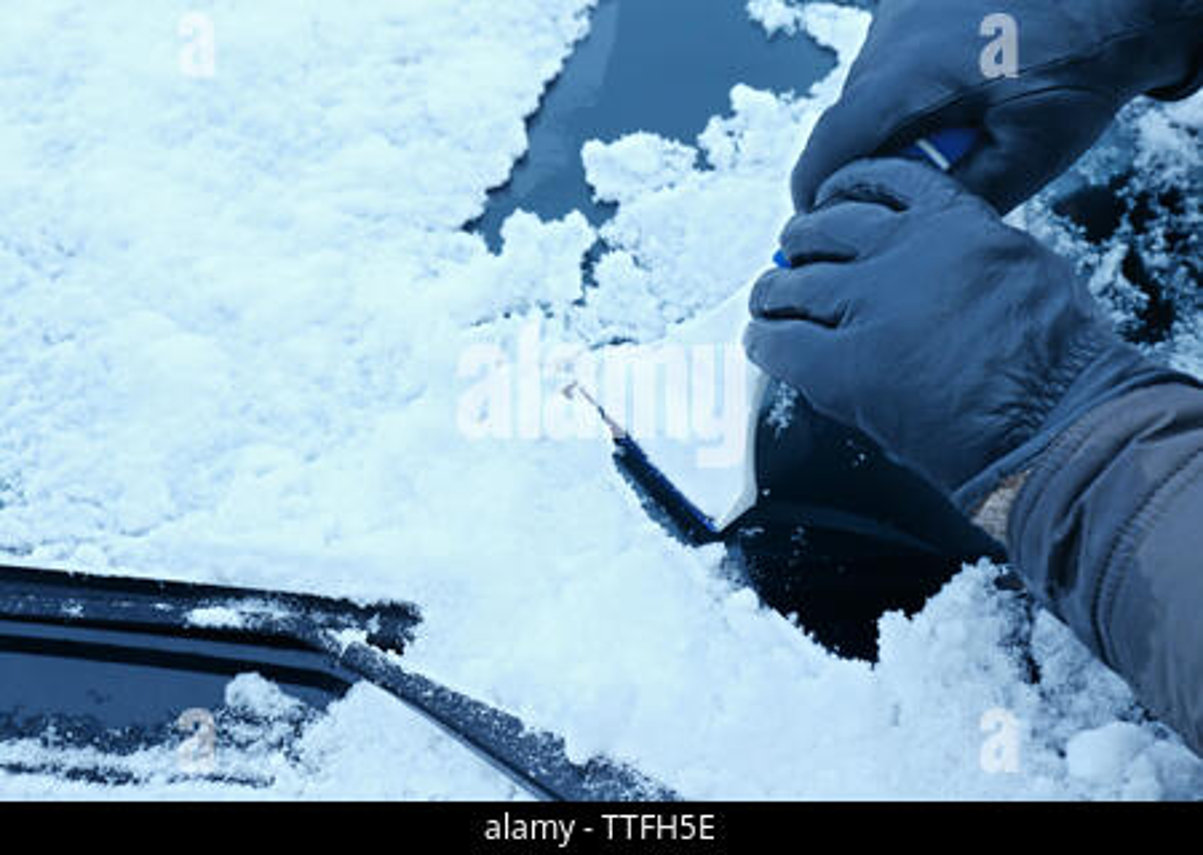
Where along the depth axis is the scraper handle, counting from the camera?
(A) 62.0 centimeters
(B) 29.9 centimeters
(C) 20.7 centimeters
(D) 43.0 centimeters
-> (A) 62.0 centimeters
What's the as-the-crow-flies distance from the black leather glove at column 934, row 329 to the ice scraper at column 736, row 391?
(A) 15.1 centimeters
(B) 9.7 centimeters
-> (B) 9.7 centimeters
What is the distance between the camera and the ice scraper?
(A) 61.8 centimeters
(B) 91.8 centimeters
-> (A) 61.8 centimeters
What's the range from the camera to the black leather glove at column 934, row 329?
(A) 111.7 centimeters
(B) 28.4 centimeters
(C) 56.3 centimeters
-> (C) 56.3 centimeters
